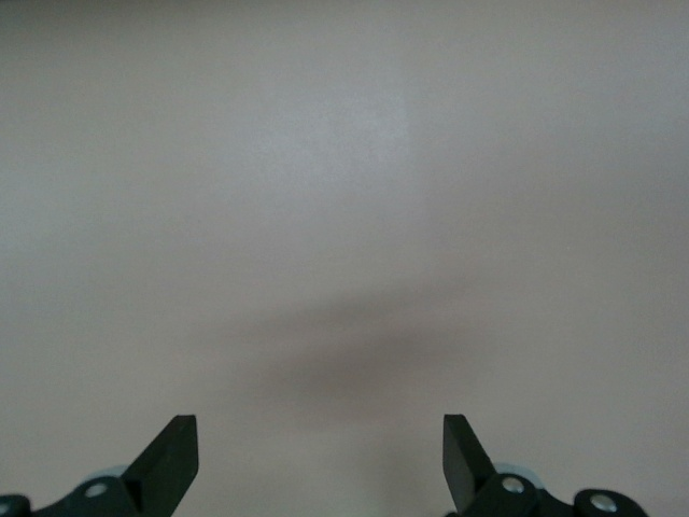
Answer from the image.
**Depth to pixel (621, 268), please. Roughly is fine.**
61 centimeters

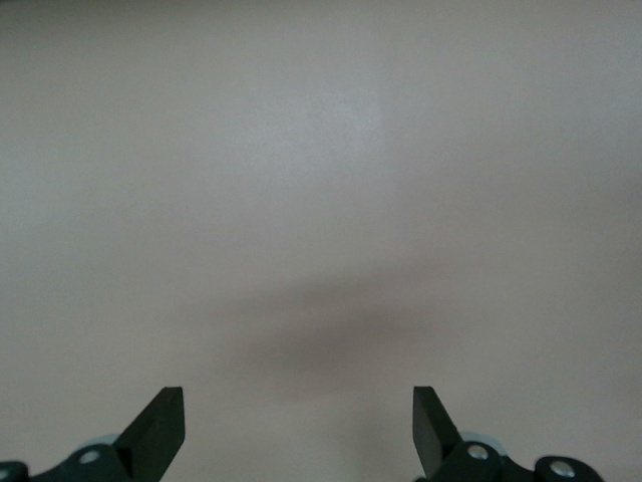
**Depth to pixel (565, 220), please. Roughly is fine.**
60 centimeters

